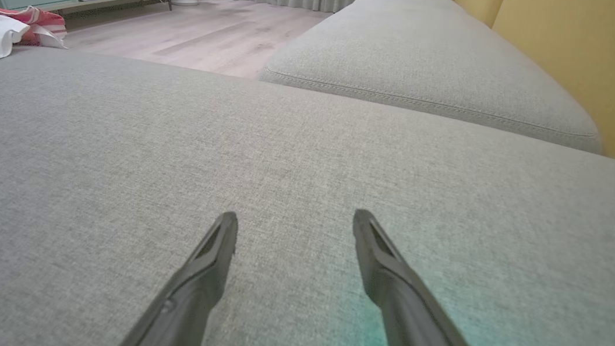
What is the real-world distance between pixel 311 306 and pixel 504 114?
1.444ft

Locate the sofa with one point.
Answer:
(150, 156)

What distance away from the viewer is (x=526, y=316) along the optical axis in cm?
10.7

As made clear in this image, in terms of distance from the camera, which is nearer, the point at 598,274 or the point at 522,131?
the point at 598,274

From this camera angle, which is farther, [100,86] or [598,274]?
[100,86]

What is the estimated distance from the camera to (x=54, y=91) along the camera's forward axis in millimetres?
221

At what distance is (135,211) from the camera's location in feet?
0.406

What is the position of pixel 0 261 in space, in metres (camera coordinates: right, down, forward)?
(-0.119, 0.034, 0.098)

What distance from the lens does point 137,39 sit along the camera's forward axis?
1785mm

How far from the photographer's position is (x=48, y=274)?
9.6cm

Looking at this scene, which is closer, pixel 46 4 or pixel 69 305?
pixel 69 305

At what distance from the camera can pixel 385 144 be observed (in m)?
0.202

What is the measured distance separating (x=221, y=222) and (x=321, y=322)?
0.160ft

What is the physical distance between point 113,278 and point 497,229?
17.1 centimetres

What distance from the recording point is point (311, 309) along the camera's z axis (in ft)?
0.321

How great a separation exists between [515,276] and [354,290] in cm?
7.2

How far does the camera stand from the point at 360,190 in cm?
15.4

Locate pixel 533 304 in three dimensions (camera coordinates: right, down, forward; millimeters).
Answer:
(89, 52, 111)
